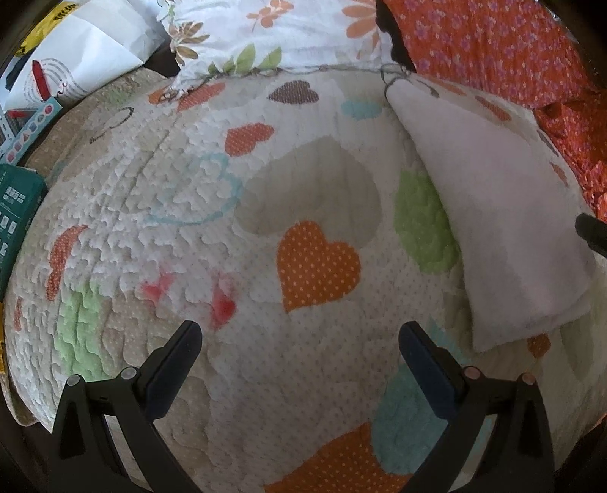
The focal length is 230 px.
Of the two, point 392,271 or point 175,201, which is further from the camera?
point 175,201

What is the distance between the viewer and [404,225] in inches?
6.05

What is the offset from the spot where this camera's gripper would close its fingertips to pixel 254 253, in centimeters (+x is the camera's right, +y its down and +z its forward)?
(-3.0, -3.5, 2.0)

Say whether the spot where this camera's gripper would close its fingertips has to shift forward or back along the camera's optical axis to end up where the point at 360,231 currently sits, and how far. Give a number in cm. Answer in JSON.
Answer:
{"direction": "forward", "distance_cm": 2.4}

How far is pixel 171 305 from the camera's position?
0.432 ft

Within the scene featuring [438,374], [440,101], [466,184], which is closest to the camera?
[438,374]

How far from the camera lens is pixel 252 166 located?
0.653ft

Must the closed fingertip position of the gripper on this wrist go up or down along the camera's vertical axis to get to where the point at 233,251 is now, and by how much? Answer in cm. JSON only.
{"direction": "up", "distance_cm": 3.7}

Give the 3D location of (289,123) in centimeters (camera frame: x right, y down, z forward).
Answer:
(-1.2, -14.6, 23.1)

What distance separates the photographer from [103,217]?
0.571 ft

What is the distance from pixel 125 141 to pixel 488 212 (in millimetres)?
422

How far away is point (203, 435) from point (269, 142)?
248 millimetres

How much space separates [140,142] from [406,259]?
0.338 metres

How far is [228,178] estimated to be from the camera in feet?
0.636

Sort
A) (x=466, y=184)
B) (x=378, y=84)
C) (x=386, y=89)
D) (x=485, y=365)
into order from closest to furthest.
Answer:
(x=485, y=365) → (x=466, y=184) → (x=386, y=89) → (x=378, y=84)

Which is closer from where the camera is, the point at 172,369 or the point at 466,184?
the point at 172,369

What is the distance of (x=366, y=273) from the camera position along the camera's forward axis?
13.9 centimetres

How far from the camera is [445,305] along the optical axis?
0.403 ft

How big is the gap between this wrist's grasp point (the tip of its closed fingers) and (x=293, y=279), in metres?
0.022

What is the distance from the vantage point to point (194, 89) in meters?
0.295

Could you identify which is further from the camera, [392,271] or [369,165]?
[369,165]

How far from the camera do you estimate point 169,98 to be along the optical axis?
0.286 m

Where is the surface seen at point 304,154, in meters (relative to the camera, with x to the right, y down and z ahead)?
(0.003, -0.091, 0.200)

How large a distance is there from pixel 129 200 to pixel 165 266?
0.355ft

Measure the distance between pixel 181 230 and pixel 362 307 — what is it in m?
0.144

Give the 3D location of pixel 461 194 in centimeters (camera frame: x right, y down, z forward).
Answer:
(10.5, -3.9, 12.3)

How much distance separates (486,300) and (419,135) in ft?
0.481
